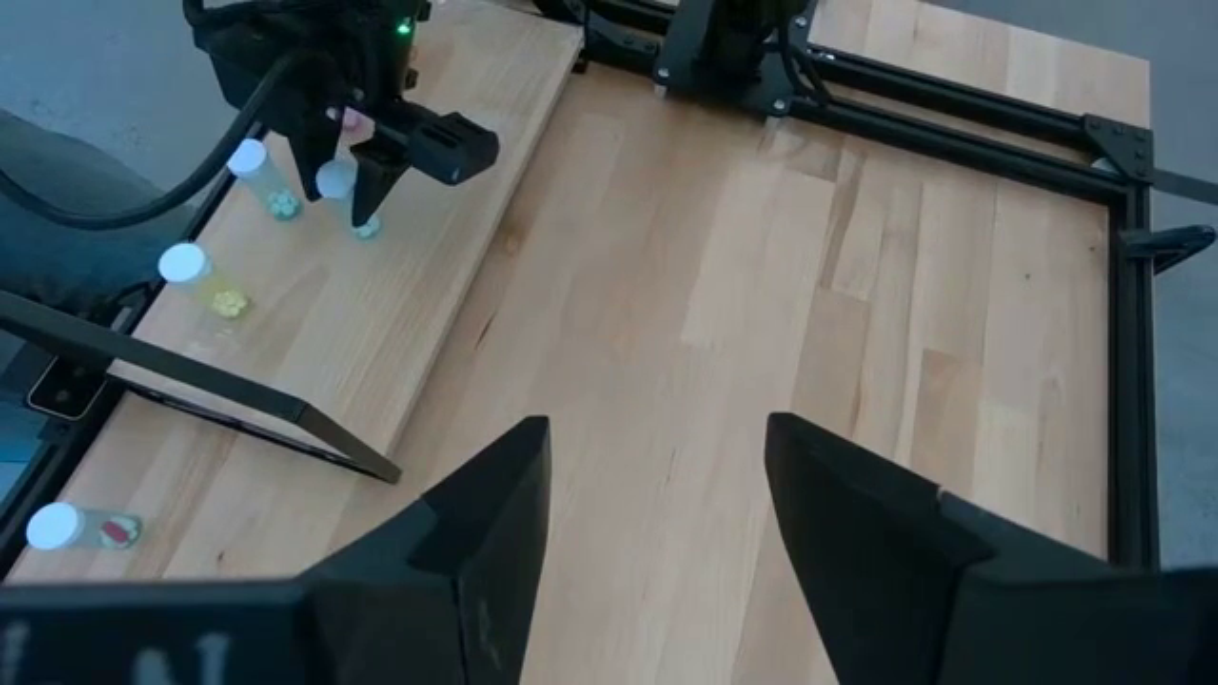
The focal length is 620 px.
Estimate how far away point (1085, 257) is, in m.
0.528
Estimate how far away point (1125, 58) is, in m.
0.615
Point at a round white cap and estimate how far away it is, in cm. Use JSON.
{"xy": [58, 524], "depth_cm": 35.5}
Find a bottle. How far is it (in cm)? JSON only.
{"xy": [187, 269], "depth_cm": 36.9}
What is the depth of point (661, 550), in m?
0.427
